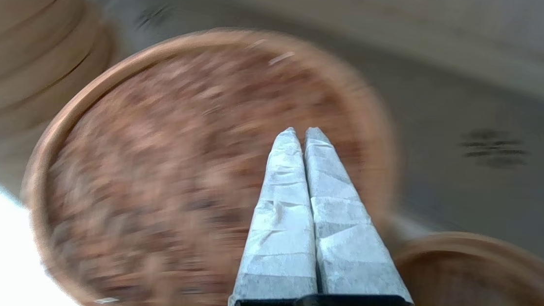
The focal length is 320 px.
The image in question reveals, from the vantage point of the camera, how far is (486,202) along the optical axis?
484 mm

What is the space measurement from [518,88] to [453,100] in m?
0.132

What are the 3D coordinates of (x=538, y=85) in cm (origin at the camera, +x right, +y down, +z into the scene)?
(51.0, -12.9, 59.5)

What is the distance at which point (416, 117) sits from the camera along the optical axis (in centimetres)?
59.3

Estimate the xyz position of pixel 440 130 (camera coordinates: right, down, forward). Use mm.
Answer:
(305, -41, 570)

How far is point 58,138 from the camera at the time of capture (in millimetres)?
259

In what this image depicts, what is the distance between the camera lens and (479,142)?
1.798ft

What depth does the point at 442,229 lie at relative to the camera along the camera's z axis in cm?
47.8

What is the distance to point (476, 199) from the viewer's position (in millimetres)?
487

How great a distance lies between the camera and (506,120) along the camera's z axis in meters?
0.568

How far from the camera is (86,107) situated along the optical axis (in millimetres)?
277

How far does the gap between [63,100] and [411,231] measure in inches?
19.34

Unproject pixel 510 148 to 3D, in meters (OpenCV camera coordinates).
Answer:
(0.407, -0.007, 0.534)

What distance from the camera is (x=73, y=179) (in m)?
0.252
